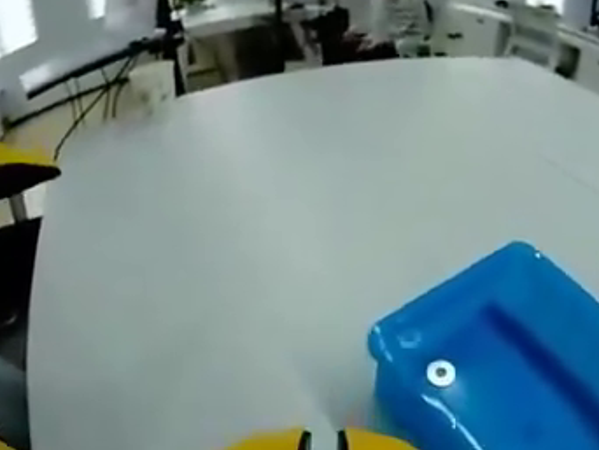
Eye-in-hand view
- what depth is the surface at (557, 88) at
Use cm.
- Roughly 65 centimetres.
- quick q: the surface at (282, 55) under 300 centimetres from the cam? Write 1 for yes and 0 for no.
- 1
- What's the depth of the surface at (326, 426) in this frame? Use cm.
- The camera is 17 centimetres from the surface at (326, 426).
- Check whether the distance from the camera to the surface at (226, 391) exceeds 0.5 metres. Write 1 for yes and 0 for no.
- 0
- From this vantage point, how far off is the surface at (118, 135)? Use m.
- Depth: 0.49 metres.
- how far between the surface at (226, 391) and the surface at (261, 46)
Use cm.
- Close to 241 centimetres.
